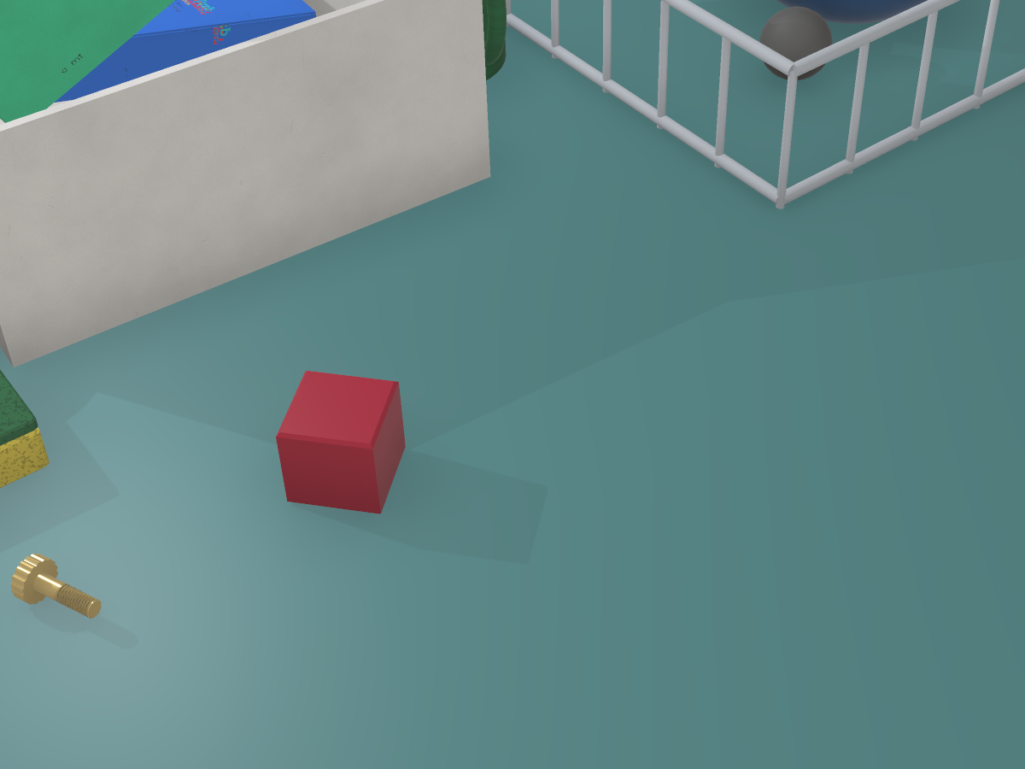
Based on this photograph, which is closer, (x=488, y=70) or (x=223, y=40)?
(x=223, y=40)

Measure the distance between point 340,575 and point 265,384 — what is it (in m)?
0.122

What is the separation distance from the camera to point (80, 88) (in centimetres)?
84.1

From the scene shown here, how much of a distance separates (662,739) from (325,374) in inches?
8.21

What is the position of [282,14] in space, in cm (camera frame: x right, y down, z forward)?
(-12.2, -19.6, 87.8)

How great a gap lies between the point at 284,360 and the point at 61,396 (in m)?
0.101

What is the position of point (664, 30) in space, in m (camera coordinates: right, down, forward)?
(0.078, -0.181, 0.850)

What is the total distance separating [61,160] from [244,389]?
12.7 centimetres

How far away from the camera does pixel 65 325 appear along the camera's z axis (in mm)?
766

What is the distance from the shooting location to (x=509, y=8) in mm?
967

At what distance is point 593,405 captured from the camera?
0.732 meters

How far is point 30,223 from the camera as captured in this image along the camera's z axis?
724 millimetres

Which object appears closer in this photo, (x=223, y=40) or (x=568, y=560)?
(x=568, y=560)

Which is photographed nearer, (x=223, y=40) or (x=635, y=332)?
(x=635, y=332)

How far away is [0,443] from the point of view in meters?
0.690

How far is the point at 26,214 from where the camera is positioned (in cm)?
72.1

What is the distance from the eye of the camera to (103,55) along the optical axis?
2.578 ft
